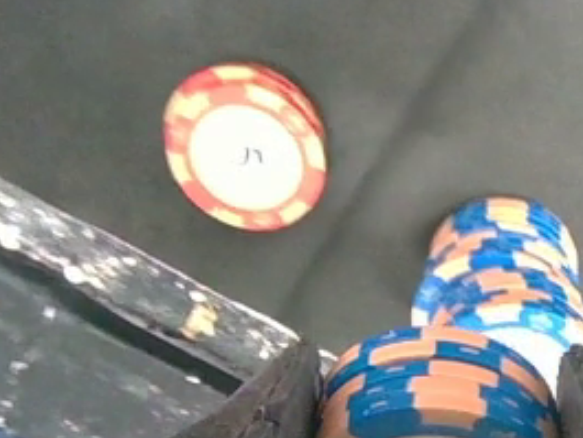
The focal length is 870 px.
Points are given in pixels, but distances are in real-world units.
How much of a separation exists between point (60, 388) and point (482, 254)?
162 millimetres

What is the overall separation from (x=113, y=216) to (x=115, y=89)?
38mm

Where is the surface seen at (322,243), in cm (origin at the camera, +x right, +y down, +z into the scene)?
(0.9, 0.7, 24.2)

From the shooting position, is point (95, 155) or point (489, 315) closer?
point (489, 315)

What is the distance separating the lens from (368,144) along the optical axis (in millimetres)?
224

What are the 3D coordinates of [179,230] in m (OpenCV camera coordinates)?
(-0.030, 0.003, 0.251)

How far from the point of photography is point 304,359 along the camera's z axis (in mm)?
136

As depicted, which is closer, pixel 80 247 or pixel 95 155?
pixel 95 155

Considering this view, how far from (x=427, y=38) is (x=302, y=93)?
1.38 inches

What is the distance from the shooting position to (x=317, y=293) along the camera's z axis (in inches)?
9.86

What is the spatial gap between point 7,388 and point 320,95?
15.5 cm

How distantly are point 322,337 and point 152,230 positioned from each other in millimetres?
57

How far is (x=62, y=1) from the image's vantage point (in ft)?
0.74

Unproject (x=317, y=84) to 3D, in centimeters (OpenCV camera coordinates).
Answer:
(0.7, -3.4, 22.0)

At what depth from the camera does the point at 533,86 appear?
0.21 meters

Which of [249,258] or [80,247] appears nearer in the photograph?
[249,258]

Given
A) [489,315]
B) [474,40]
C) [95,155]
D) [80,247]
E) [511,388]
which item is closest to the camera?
[511,388]

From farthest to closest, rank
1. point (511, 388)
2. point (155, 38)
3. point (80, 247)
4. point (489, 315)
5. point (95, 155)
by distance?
point (80, 247) → point (95, 155) → point (155, 38) → point (489, 315) → point (511, 388)

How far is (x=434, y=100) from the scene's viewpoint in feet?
0.70

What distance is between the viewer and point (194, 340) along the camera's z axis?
291 mm

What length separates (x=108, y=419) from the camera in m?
0.30

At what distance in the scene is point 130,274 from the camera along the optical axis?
0.28 meters

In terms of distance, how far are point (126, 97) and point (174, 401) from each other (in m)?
0.11
